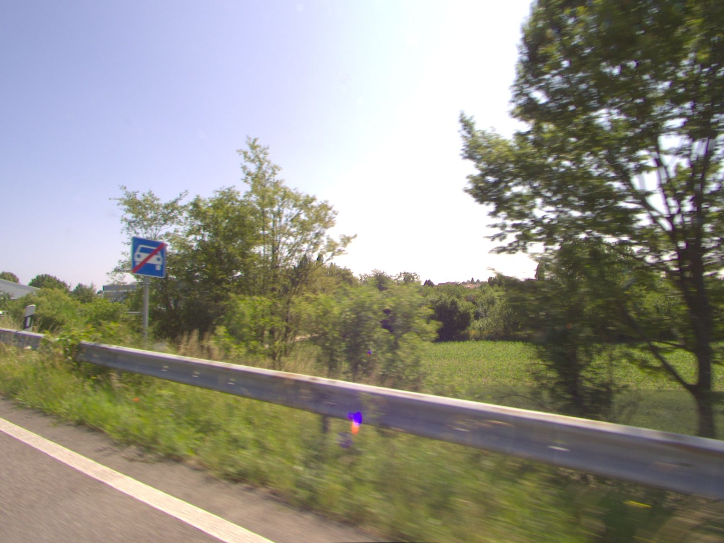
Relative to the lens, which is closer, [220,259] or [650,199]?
[650,199]

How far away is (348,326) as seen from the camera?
8.90 metres

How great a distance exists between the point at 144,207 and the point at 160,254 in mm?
8967

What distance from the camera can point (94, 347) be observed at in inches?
267

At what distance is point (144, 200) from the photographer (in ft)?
48.1

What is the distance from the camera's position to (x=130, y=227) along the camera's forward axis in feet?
49.6

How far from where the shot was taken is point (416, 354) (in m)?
8.33

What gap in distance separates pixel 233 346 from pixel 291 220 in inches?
179

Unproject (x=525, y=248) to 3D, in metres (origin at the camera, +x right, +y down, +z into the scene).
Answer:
(3.60, -0.48, 9.60)

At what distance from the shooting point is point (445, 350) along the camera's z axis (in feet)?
141

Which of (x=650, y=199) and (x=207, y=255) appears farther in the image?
(x=207, y=255)

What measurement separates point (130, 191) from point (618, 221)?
14.9m

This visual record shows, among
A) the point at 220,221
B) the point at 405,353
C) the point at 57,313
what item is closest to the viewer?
the point at 405,353

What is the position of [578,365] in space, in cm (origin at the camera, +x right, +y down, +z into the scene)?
(341, 143, 682)

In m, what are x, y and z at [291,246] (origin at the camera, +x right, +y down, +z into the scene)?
(-2.52, -0.87, 16.13)

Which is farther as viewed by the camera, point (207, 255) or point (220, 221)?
point (220, 221)

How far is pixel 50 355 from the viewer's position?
693cm

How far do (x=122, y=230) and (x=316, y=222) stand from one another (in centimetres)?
715

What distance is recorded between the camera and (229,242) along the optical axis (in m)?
13.3

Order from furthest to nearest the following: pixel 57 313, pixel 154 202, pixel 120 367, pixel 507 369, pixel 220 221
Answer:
pixel 507 369 > pixel 57 313 > pixel 154 202 > pixel 220 221 > pixel 120 367

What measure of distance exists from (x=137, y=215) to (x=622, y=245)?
1429 cm

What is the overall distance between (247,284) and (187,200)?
292cm

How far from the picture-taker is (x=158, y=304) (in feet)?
44.2
